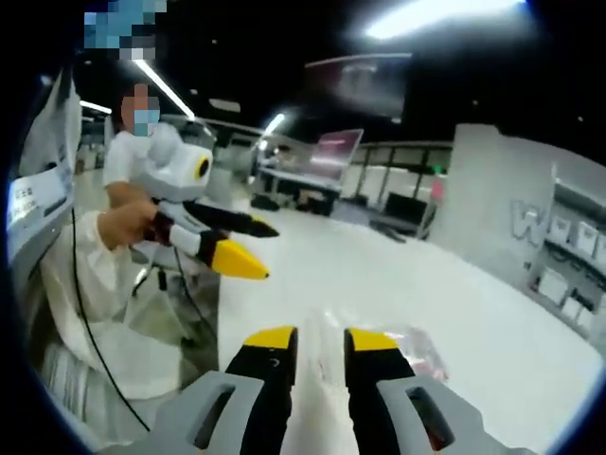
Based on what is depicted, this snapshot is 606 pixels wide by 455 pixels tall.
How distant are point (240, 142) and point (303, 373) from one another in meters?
5.678

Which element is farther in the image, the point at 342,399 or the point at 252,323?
the point at 252,323

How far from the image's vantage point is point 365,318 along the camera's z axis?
0.213 metres

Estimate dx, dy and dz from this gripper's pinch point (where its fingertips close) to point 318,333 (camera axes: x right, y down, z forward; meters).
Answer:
(-0.009, 0.033, 0.041)

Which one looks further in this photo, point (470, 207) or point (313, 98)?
point (470, 207)

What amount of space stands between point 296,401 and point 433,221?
3065 millimetres

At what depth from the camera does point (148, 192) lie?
0.162 meters

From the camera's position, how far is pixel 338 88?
700mm

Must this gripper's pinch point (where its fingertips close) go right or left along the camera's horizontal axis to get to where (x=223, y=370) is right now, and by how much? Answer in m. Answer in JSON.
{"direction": "left", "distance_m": 0.072}

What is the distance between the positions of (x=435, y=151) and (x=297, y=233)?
4.100 m

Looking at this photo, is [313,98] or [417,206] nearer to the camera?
[313,98]

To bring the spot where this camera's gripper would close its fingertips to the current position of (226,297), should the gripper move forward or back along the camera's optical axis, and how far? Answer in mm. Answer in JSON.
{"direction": "forward", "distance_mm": 48}

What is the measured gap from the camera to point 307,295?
0.229 metres

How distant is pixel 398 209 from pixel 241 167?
13.131 feet

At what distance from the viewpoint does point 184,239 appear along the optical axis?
15.7cm

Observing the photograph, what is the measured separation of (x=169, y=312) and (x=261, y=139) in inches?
199.93

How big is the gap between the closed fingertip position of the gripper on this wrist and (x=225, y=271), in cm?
10.4

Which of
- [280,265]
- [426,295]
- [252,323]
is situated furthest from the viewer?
[426,295]

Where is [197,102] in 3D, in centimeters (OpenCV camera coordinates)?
(-303.6, -340.6, 356.9)

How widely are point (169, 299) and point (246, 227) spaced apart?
0.975 meters

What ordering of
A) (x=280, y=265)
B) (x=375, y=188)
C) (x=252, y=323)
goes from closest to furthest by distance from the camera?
(x=252, y=323) → (x=280, y=265) → (x=375, y=188)

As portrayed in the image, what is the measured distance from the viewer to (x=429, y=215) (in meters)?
2.609

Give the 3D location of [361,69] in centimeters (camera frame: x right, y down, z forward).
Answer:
(19.1, -71.8, 62.3)

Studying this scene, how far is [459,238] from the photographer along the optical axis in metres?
2.267

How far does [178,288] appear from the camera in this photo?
88.1cm

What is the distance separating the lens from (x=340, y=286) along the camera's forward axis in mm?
273

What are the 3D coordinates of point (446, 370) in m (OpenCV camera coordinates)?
(0.133, 0.137, 0.138)
